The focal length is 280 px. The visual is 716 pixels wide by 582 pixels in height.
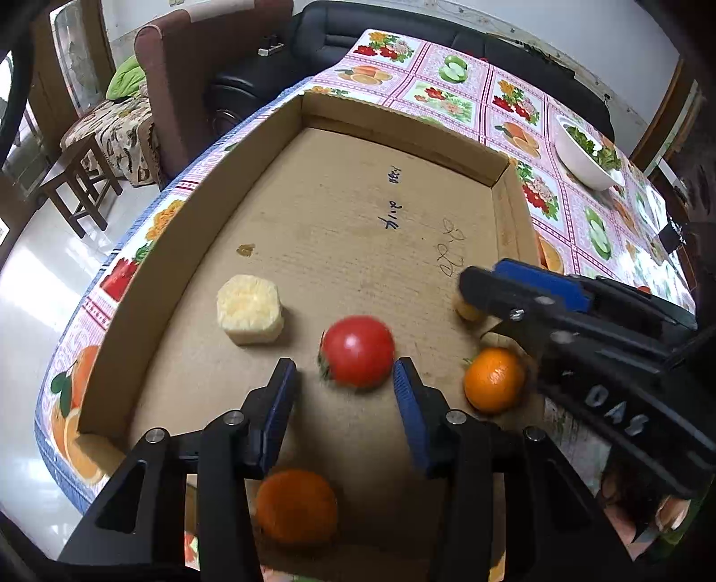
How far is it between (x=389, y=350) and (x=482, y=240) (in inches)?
4.93

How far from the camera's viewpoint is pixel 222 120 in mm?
1006

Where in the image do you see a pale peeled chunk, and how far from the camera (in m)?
(250, 309), 0.116 m

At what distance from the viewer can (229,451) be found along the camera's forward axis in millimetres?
61

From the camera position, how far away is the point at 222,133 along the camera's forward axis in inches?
42.27

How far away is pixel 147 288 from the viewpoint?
11.5cm

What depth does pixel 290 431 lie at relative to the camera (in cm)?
11.7

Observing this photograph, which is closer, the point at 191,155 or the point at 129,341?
the point at 129,341

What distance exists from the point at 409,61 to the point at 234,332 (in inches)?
18.91

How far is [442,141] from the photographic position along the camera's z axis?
0.206m

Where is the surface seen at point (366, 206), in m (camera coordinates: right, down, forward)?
(0.016, -0.061, 0.185)

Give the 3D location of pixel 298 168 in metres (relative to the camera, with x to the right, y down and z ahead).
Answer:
(-0.036, -0.098, 0.199)

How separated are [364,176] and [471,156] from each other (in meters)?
0.103

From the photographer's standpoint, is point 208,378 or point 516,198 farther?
point 516,198

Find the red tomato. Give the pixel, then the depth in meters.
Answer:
(358, 351), 0.111 meters

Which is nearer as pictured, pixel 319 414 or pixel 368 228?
pixel 319 414

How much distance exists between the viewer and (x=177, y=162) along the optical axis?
1093 mm

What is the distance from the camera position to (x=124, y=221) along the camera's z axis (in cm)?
111.7

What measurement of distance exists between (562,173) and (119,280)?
1.664 ft

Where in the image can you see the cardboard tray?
[179, 250]
